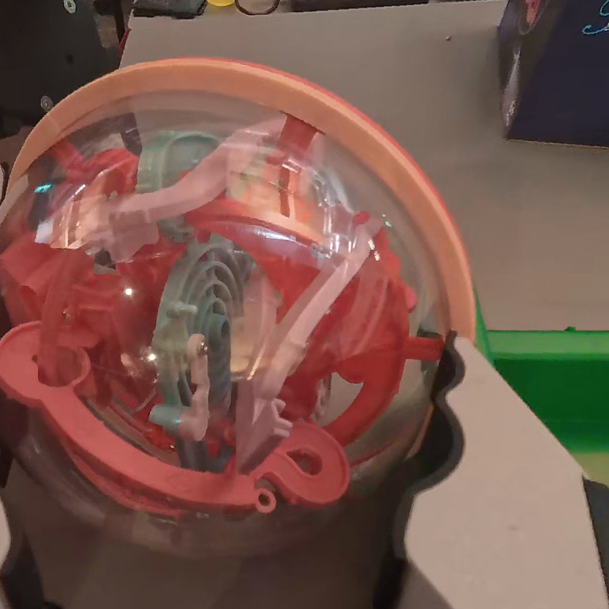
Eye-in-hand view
Q1. Point 491,66 is how far from the camera?
A1. ~0.478 m

Q2. How far would I have to move to get from point 61,310 to point 310,243 in a straight line?
A2. ~0.063 m

Q3. Which is more close to camera, point 45,471 or point 591,293?
A3. point 45,471

Q4. Which has the larger distance to the camera, point 61,310 or point 511,492?
A4. point 61,310

Q5. In this picture, how far from the camera is point 310,243?
A5. ~0.127 m

